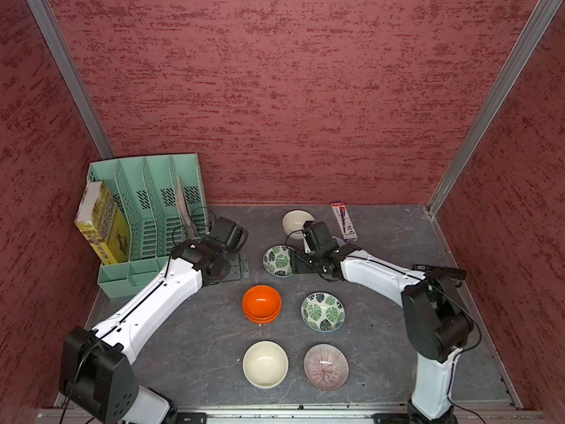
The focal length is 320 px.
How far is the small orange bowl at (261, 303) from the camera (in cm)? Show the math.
Actual size ≈ 11.2 cm
Edge pixels: (242, 303), (280, 303)
Apparent size = 280 - 242 = 38 px
Depth = focal length · actual size / apparent size = 320 · 11.2 / 38 = 94.3 cm
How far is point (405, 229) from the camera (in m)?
1.169
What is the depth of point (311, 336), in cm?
90.7
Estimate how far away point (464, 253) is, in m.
1.092
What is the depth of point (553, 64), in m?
0.752
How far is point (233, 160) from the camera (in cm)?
110.6
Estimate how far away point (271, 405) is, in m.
0.800
